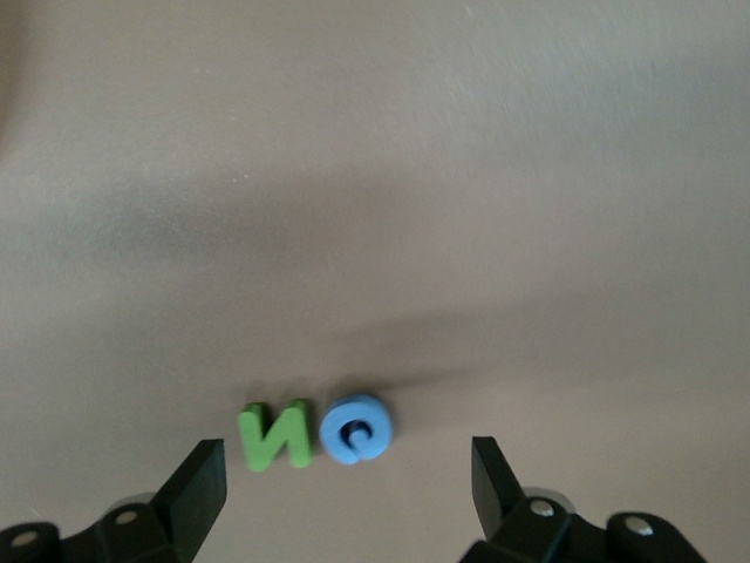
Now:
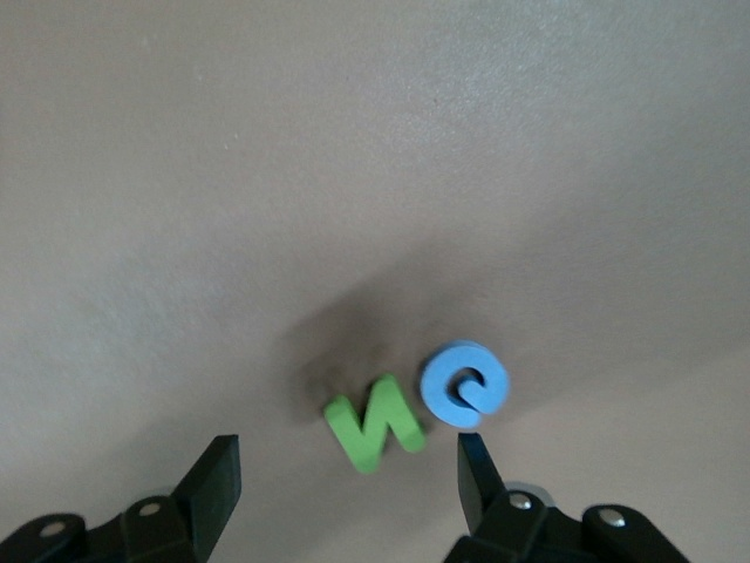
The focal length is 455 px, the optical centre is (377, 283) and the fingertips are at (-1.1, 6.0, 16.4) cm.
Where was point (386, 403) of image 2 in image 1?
[289, 425]
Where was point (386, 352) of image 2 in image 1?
[305, 383]
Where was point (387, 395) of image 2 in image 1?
[292, 419]
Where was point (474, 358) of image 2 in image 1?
[368, 415]
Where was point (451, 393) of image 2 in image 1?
[342, 436]
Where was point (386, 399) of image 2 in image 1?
[290, 422]
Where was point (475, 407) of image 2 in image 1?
[357, 452]
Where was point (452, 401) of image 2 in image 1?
[341, 443]
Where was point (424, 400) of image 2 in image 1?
[320, 433]
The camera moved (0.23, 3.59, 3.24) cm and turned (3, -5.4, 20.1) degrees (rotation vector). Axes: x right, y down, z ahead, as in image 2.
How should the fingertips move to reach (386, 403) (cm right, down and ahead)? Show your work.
Same point in image 1: (289, 425)
Lens distortion: small
Corrected for the turn = (289, 425) rotated by (-3, 5.4, -20.1) degrees = (389, 464)
Parallax in y = 464 - 403 = 61 px
Pixels from centre = 464 - 283 = 181 px
Depth = (focal length × move down - pixels from centre × move ahead) / parallax = (455 × 3.59 - 181 × 3.24) / 61 = (1633.45 - 586.44) / 61 = 1047.01 / 61 = 17.2 cm
Right of the camera = (x - centre x) × depth / focal length = (386 - 377) × 17.2 / 455 = 0.3 cm
Down from the camera = (y - centre y) × depth / focal length = (403 - 283) × 17.2 / 455 = 4.5 cm
From the fingertips = (right, down, depth) - fingertips = (0.3, 4.5, 17.2) - (-1.1, 6.0, 16.4) = (1.4, -1.5, 0.8) cm
Would closing now pinch that exact spot? maybe
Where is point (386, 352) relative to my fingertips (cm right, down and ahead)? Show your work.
Same point in image 1: (305, 383)
Lens distortion: small
Corrected for the turn = (305, 383) rotated by (-3, 5.4, -20.1) degrees = (390, 419)
Parallax in y = 419 - 352 = 67 px
Pixels from centre = 419 - 283 = 136 px
Depth = (focal length × move down - pixels from centre × move ahead) / parallax = (455 × 3.59 - 136 × 3.24) / 67 = (1633.45 - 440.64) / 67 = 1192.81 / 67 = 17.8 cm
Right of the camera = (x - centre x) × depth / focal length = (386 - 377) × 17.8 / 455 = 0.4 cm
Down from the camera = (y - centre y) × depth / focal length = (352 - 283) × 17.8 / 455 = 2.7 cm
From the fingertips = (right, down, depth) - fingertips = (0.4, 2.7, 17.8) - (-1.1, 6.0, 16.4) = (1.5, -3.3, 1.4) cm
Would closing now pinch that exact spot? no
